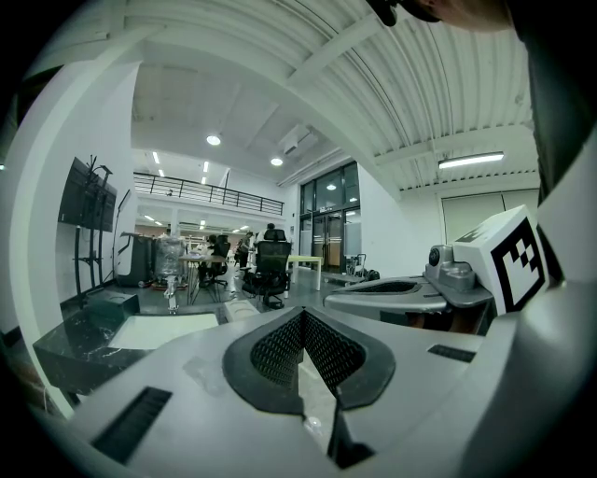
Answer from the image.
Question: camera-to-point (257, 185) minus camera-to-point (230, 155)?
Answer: 4.1 ft

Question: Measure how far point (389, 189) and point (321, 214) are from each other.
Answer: 10.4 ft

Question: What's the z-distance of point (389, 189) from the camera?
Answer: 9.2 ft

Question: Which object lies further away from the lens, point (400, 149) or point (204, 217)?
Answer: Point (204, 217)

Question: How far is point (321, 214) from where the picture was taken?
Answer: 18.9 ft

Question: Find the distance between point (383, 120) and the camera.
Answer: 4.4 ft

